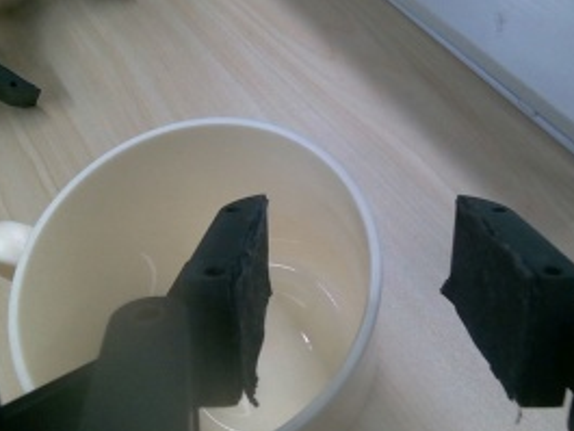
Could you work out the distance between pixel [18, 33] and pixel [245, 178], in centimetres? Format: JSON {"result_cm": 22.8}
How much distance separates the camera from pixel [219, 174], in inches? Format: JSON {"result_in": 5.6}
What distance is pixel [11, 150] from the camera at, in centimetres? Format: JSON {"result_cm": 24.8}
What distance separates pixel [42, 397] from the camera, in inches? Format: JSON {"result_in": 2.6}
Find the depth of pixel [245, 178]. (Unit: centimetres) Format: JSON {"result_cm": 14.4}
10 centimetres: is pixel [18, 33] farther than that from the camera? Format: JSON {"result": true}
